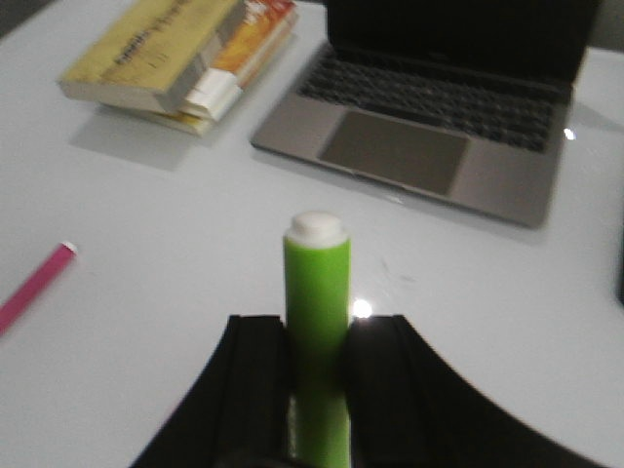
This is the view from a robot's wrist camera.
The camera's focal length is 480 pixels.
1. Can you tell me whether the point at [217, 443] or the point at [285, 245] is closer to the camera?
the point at [217, 443]
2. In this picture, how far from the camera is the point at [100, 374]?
about 0.377 m
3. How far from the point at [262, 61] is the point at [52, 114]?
about 0.271 m
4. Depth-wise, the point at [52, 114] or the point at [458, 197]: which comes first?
the point at [458, 197]
